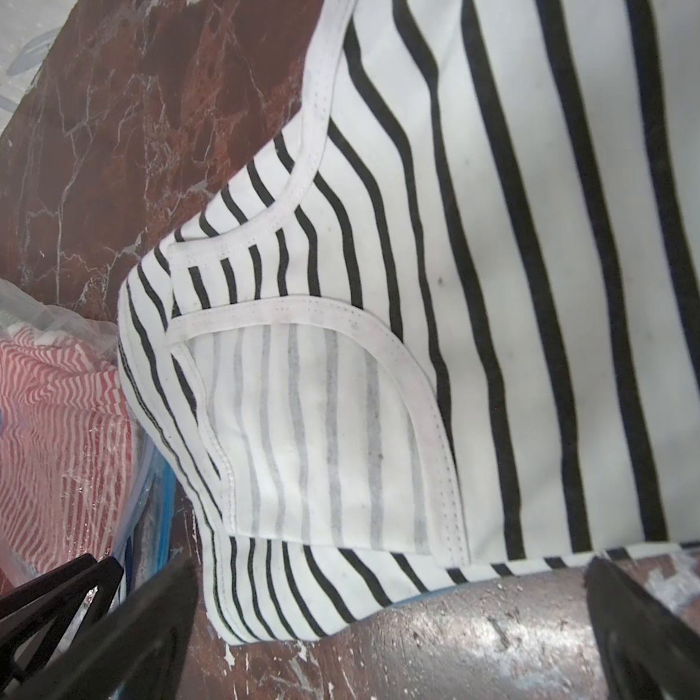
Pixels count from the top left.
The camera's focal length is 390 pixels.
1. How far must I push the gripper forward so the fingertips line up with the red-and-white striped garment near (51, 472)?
187 millimeters along the approach axis.
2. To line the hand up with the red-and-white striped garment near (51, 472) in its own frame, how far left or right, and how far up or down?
Move the gripper 281 millimeters to the left and 143 millimeters down.
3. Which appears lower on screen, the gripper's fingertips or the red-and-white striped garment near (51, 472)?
The gripper's fingertips are lower in the photo.
